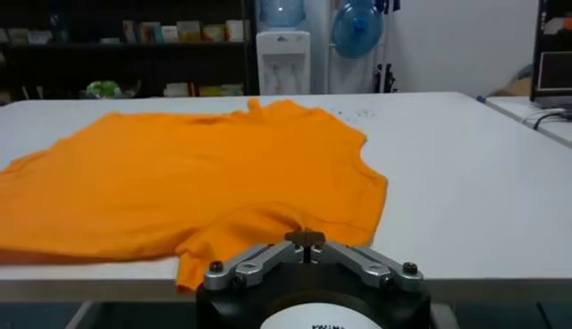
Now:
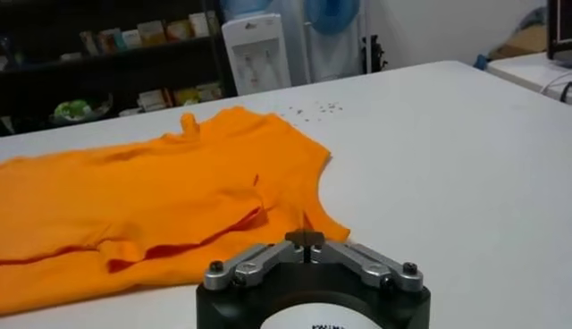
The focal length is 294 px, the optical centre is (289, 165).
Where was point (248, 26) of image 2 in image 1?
[280, 38]
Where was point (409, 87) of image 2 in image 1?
[425, 106]
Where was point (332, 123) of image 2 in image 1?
[367, 123]
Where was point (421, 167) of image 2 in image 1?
[433, 155]
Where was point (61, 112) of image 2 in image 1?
[92, 89]
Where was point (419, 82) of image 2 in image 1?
[432, 104]
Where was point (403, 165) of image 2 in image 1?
[421, 153]
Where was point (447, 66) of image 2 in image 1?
[454, 96]
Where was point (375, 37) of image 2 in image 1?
[389, 65]
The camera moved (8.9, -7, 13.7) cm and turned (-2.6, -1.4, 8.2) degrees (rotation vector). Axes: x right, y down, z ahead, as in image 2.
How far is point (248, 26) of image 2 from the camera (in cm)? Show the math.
In image 1: (280, 38)
Lens distortion: small
Without the rotation = (280, 38) rotated by (2.6, 1.4, -8.2) degrees = (268, 24)
Disparity in x = 268 − 248 = 20 px
Pixels from centre = 268 − 289 = -21 px
Depth = (focal length × move right − pixels from centre × move ahead) / disparity = (294 × 8.9 − (-21) × 13.7) / 20 = (2616.6 − (-287.7)) / 20 = 2904.3 / 20 = 145.2 cm
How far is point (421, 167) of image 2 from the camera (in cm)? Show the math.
In image 1: (433, 155)
Lens distortion: small
Without the rotation = (433, 155) rotated by (2.6, 1.4, -8.2) degrees = (439, 120)
Disparity in y = 120 − 167 = -47 px
Pixels from centre = 120 − 165 = -45 px
Depth = (focal length × move down − pixels from centre × move ahead) / disparity = (294 × (-7) − (-45) × 13.7) / (-47) = (-2058 − (-616.5)) / (-47) = -1441.5 / (-47) = 30.7 cm
